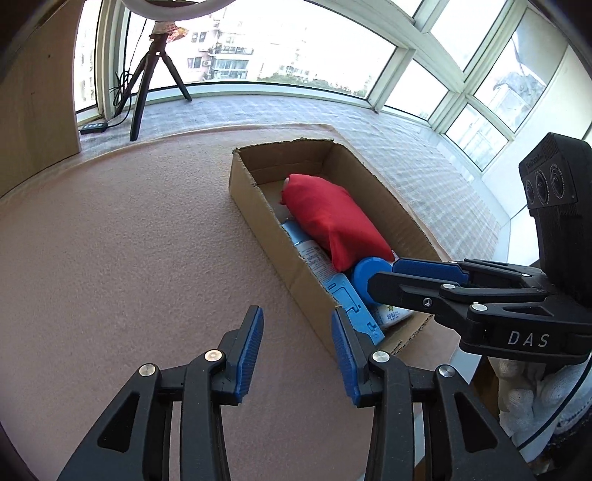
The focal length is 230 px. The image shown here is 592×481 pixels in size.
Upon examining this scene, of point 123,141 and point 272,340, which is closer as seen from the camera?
point 272,340

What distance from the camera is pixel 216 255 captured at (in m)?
0.225

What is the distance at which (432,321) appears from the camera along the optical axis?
0.893 feet

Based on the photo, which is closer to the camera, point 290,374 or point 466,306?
point 466,306

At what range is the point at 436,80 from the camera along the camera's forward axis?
0.780 meters

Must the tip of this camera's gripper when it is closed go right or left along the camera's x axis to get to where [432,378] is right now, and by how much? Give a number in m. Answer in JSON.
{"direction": "right", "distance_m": 0.051}

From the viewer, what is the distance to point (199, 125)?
34.2 cm

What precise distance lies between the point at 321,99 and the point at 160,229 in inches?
25.60

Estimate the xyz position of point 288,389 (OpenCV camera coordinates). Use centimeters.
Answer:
(-0.8, 12.3, 17.7)

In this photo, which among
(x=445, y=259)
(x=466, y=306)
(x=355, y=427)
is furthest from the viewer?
(x=445, y=259)

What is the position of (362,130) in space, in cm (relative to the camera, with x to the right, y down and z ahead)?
(18.5, -34.4, 55.9)

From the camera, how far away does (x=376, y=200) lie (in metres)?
0.294

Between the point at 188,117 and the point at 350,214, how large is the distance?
0.372m

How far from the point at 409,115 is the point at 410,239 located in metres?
1.067

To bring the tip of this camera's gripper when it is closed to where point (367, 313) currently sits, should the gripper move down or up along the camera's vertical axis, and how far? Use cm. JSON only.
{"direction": "down", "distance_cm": 2.1}

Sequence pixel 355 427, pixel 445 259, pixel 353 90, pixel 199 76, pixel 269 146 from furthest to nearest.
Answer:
pixel 353 90 → pixel 199 76 → pixel 445 259 → pixel 269 146 → pixel 355 427

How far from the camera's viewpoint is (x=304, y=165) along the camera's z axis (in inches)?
12.49

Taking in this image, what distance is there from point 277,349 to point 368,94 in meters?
0.947

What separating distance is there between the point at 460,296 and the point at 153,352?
0.730 feet

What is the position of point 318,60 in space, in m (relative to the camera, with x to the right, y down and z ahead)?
(0.063, -0.578, 0.505)

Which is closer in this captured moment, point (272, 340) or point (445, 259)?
point (272, 340)

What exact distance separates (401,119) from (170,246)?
1106mm

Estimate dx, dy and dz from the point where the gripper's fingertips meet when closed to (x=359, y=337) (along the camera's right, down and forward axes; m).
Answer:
(0.028, 0.003, -0.038)

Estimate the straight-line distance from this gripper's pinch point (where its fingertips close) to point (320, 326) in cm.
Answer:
7.9

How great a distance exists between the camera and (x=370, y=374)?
7.2 centimetres

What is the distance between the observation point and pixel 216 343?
0.591ft

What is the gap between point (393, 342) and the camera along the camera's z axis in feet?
0.600
